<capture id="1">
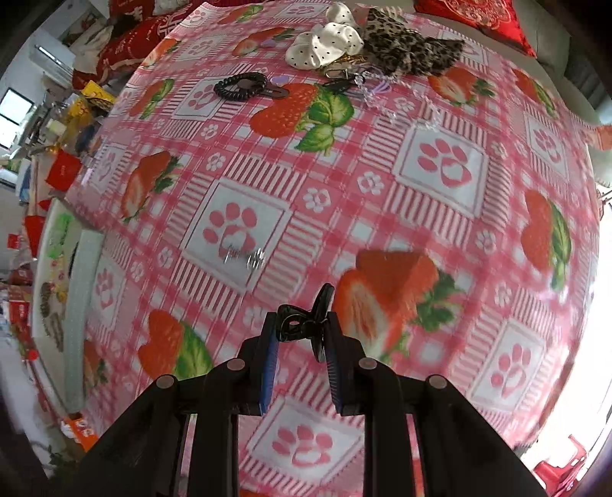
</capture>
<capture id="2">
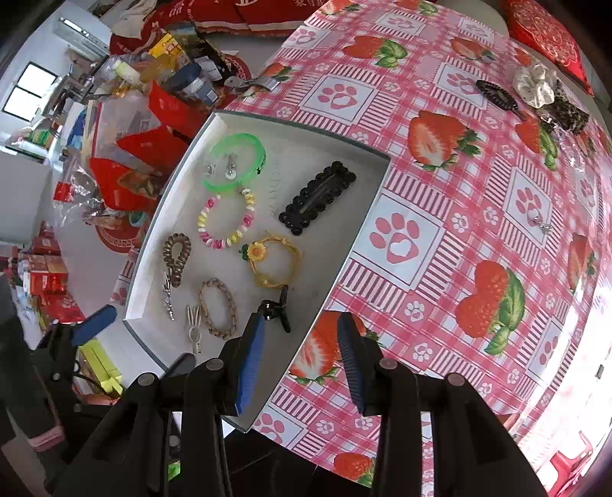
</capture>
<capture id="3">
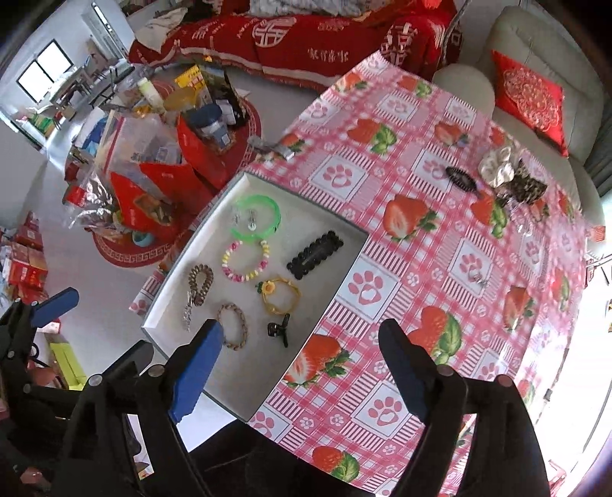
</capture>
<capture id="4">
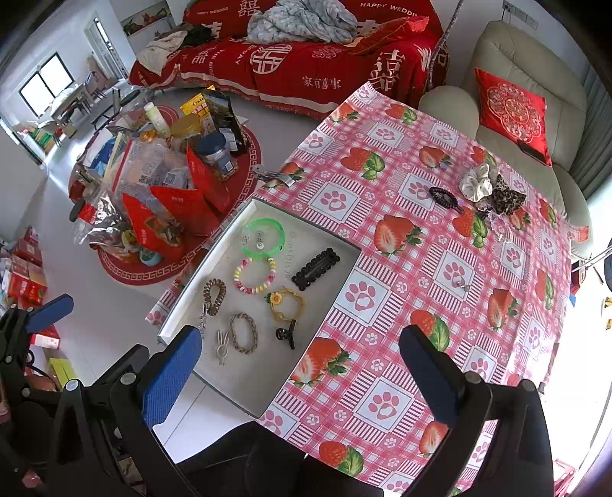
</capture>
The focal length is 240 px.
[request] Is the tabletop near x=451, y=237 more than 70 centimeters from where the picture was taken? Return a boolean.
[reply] false
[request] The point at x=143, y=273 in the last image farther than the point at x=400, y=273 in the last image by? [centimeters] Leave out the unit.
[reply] 27.6
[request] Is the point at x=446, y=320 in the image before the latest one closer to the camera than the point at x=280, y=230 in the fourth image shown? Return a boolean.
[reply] true
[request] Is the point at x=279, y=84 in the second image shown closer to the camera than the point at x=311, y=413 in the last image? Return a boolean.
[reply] true
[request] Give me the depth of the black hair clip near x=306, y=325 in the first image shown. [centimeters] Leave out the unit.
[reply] 11.7
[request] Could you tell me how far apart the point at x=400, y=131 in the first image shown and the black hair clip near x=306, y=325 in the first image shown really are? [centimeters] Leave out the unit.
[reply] 16.4
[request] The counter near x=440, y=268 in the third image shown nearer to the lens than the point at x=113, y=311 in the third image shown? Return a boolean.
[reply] true
